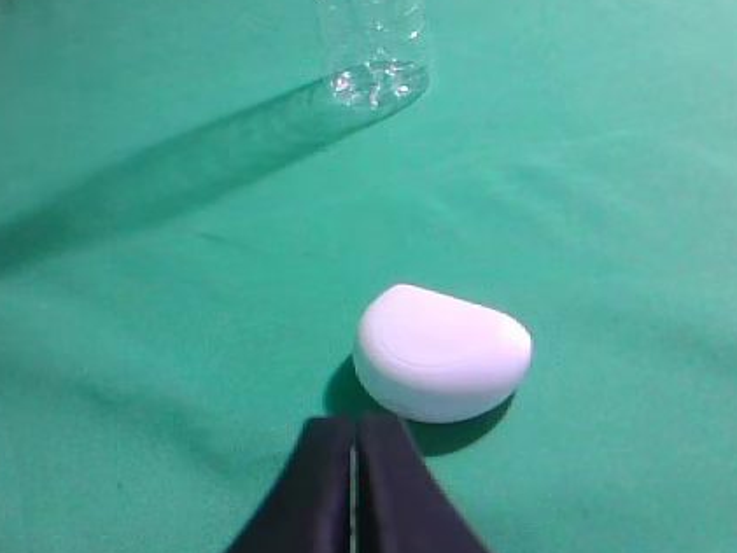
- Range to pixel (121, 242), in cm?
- 39.4 cm
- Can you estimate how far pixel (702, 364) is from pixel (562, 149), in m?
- 0.125 m
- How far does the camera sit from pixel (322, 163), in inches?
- 16.0 in
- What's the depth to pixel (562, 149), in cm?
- 37.9 cm
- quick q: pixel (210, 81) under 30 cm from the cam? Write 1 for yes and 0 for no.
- 0
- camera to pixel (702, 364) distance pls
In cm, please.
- 29.0 cm
